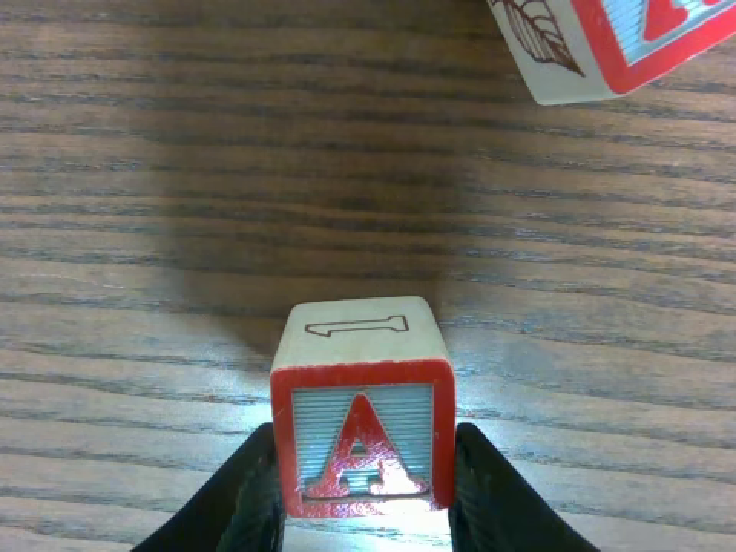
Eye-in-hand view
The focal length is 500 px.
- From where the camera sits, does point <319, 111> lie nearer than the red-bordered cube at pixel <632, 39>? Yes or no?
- No.
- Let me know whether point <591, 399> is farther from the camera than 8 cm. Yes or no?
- Yes.
